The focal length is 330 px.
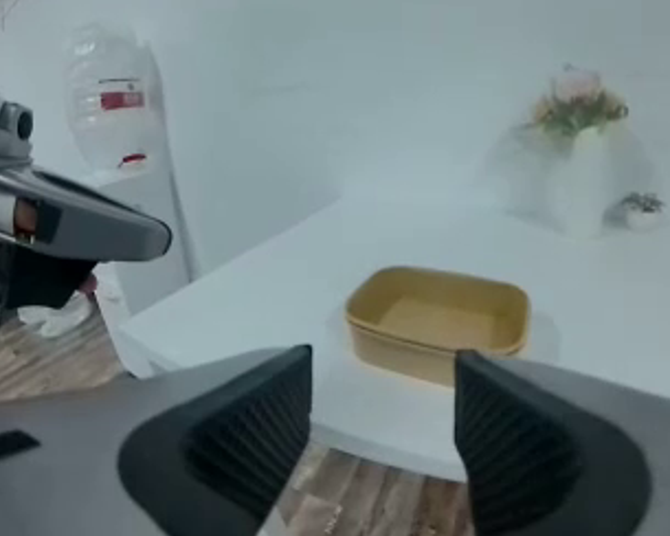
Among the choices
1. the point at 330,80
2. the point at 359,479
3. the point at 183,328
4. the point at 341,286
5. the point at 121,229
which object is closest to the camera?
the point at 121,229

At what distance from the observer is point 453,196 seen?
71.8 cm

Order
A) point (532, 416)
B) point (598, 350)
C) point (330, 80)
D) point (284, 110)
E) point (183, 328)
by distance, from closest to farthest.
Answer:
1. point (532, 416)
2. point (598, 350)
3. point (183, 328)
4. point (330, 80)
5. point (284, 110)

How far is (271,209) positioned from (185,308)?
0.60 meters

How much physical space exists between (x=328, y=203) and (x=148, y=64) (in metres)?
0.86

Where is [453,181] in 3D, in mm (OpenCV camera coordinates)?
(268, -191, 702)

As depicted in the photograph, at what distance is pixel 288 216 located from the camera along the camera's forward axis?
3.194ft

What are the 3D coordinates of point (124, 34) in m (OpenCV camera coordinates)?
(-0.792, -0.776, 0.914)

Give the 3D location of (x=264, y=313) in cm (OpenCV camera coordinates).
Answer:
(-8.7, 5.7, 42.4)

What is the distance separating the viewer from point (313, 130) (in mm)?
817

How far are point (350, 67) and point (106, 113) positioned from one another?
849mm

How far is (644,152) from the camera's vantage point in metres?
0.48

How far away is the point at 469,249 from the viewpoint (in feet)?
1.72

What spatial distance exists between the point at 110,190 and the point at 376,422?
1116 millimetres

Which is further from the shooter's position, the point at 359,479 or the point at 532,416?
the point at 359,479

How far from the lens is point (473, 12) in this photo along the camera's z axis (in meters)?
0.52

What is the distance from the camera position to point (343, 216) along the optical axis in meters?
0.73

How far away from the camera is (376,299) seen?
369 mm

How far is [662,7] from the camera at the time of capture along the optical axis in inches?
12.92

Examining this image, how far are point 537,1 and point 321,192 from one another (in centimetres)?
69.4

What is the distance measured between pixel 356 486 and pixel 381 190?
33.41 inches

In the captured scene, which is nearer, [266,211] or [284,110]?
[284,110]

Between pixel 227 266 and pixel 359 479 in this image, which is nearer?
pixel 227 266
